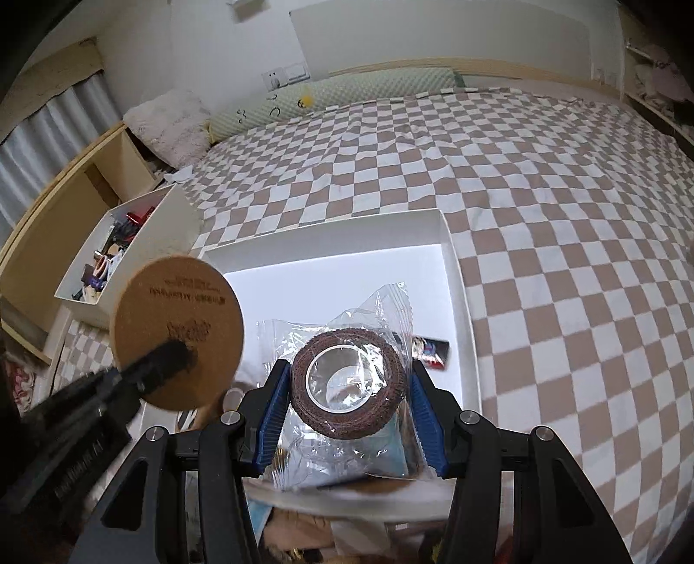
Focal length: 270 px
* **3D distance between the spot at (x=192, y=165) and the spot at (x=578, y=324):** 97.9 cm.
* **the spot at (x=383, y=90) depth from viewpoint:** 63.7 cm.
* **camera range to the spot at (x=349, y=416):** 9.6 cm.
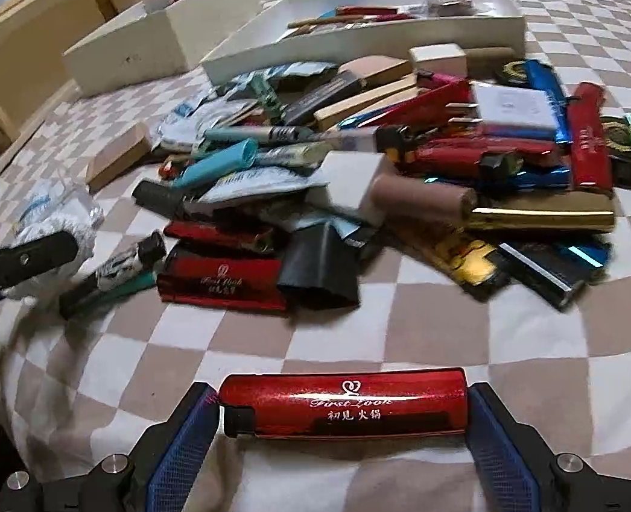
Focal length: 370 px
* **3D distance between the spot at (x=313, y=447) and the spot at (x=90, y=205):** 27.6 cm.
* **the spot at (x=549, y=2) depth from viewpoint:** 37.3 cm.
* **camera range to the spot at (x=541, y=494):** 5.4 cm.
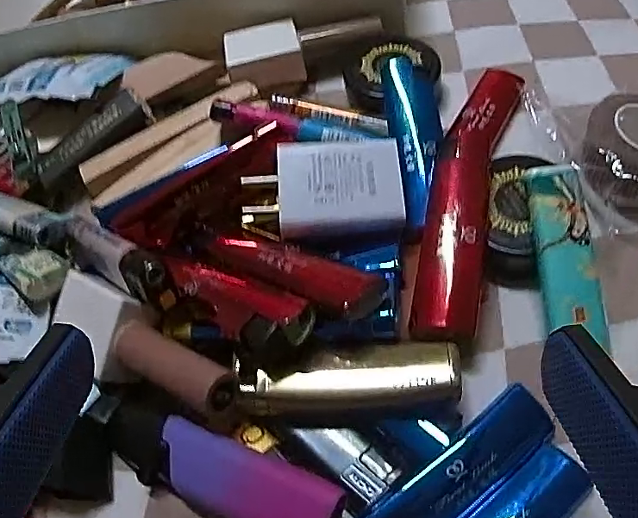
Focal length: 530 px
* **3D distance between the spot at (x=360, y=147) and the spot at (x=616, y=235):** 10.9 cm.
* **the spot at (x=360, y=147) depth from viewpoint:** 19.7 cm.
* **camera range to the spot at (x=524, y=379):** 16.9 cm.
